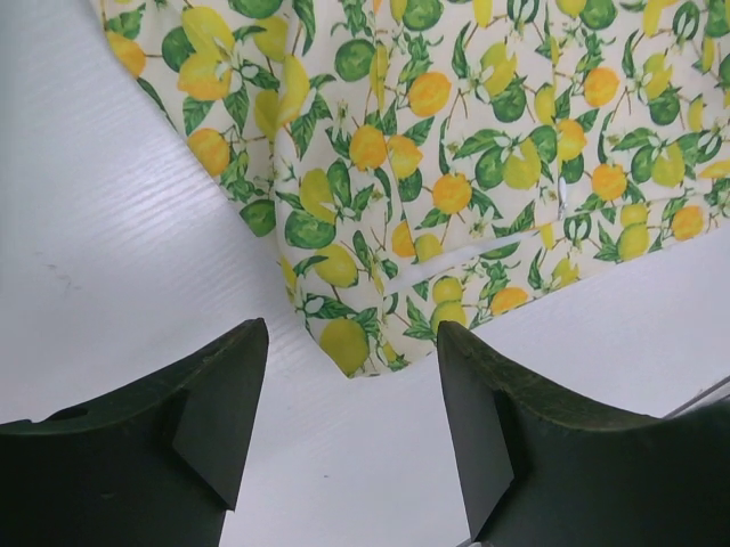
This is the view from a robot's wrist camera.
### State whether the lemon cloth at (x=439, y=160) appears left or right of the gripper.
right

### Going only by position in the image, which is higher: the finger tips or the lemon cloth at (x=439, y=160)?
the lemon cloth at (x=439, y=160)

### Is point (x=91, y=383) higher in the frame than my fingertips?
no

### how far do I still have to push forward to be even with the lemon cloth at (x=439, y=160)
11.2 centimeters

